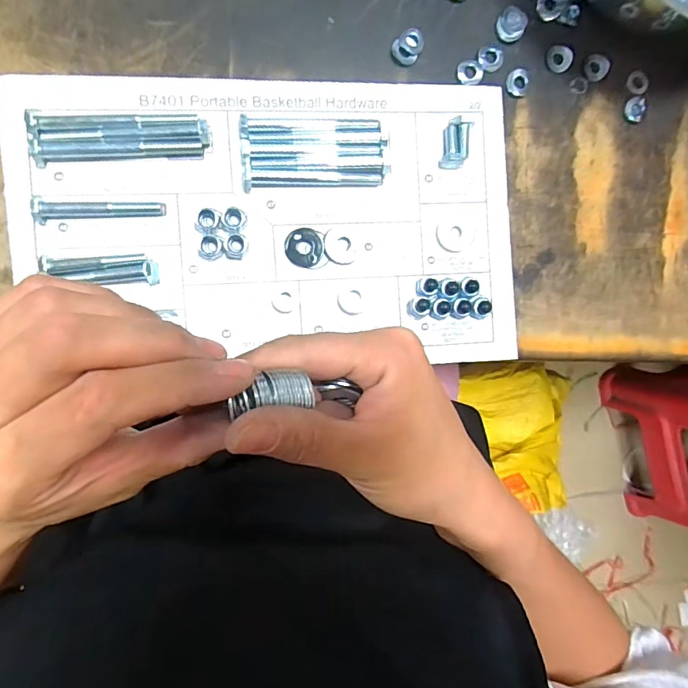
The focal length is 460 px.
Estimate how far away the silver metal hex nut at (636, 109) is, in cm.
39.9
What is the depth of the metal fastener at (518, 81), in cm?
38.3
